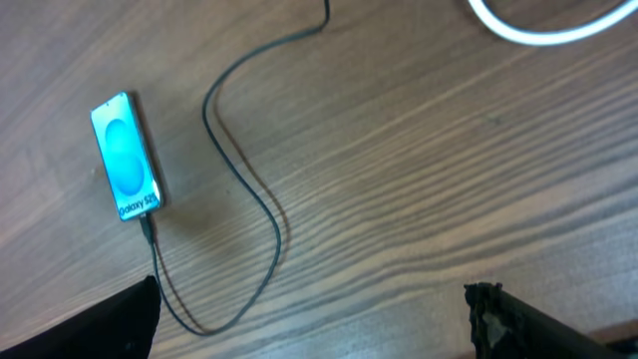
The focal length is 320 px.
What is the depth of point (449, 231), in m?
0.275
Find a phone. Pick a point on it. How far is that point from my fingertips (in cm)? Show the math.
Where the fingertips would meet: at (315, 297), depth ≈ 9.5 cm
Phone: at (132, 176), depth ≈ 37.9 cm
Forward = object depth − fingertip depth = 37.9 − 9.5 = 28.4 cm
Right of the fingertips ≈ -21.7 cm
Down from the fingertips ≈ -3.8 cm
Straight-line distance = √(forward² + right² + down²) = √(28.4² + (-21.7)² + (-3.8)²) = 35.9 cm
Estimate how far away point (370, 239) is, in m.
0.297
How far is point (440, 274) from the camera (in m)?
0.279
